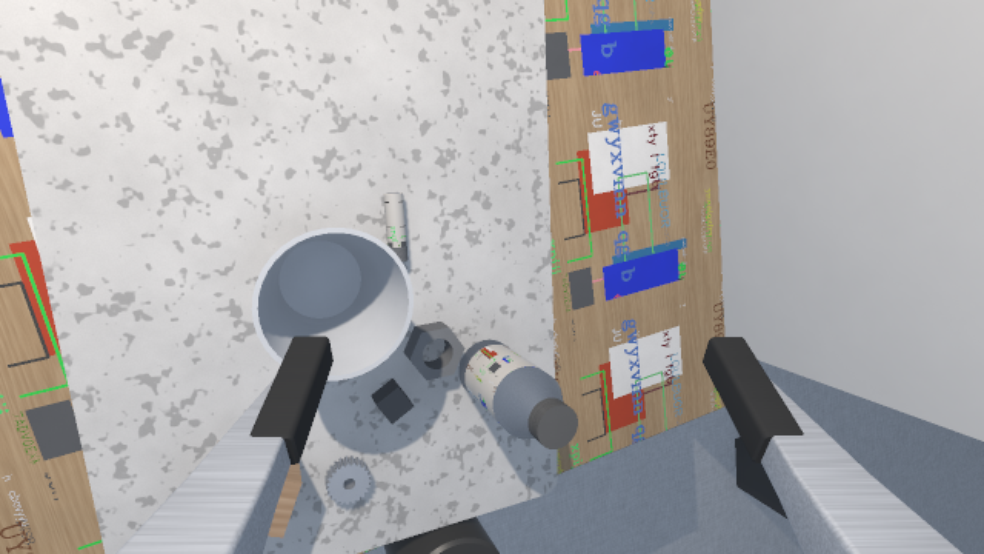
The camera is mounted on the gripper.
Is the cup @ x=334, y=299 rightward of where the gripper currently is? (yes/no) No
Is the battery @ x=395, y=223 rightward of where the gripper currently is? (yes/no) No
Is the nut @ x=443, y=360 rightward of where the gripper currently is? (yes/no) No
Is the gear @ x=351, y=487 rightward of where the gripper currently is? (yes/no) No
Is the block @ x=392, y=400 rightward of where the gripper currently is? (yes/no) No
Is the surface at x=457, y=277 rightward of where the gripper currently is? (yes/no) No
